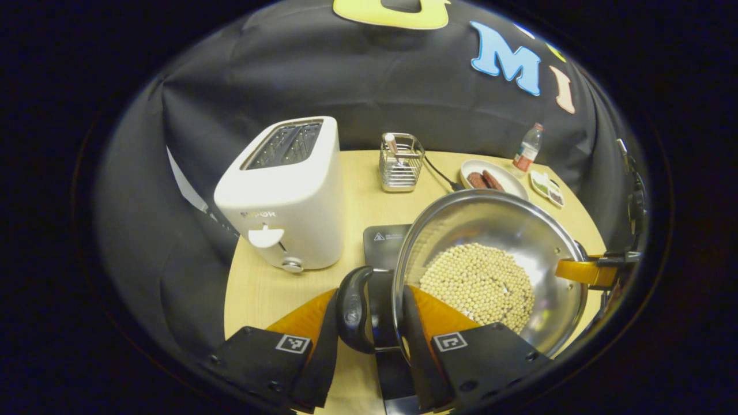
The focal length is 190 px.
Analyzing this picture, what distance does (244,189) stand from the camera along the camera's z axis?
137 mm

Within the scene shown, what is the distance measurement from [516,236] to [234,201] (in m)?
0.357

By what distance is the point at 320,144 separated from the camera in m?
0.200

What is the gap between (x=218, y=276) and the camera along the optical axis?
271 mm

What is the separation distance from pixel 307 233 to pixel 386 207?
20.5 cm

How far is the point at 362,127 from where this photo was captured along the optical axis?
0.451 meters

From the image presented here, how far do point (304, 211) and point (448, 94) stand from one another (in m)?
0.488

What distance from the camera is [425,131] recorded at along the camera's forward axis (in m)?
0.471

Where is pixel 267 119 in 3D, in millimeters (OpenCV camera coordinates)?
(-263, -270, 375)

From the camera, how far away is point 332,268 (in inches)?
10.51

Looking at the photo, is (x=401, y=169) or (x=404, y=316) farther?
(x=401, y=169)

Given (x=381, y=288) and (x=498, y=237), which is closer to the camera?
(x=381, y=288)

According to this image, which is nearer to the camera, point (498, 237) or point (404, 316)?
point (404, 316)

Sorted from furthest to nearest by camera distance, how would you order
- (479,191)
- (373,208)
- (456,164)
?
1. (456,164)
2. (373,208)
3. (479,191)

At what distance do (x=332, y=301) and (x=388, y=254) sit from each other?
0.433 feet

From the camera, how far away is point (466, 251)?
0.722ft

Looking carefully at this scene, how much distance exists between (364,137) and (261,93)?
0.320m

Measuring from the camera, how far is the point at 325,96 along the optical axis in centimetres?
35.6

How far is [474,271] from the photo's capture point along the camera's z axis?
7.83 inches

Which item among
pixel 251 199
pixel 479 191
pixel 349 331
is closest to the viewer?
pixel 349 331

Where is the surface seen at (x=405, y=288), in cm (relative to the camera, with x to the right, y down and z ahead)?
(3.0, 7.2, 13.4)

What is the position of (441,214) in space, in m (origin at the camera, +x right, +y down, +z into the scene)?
(0.082, 0.006, 0.192)

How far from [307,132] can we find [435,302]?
0.287 meters
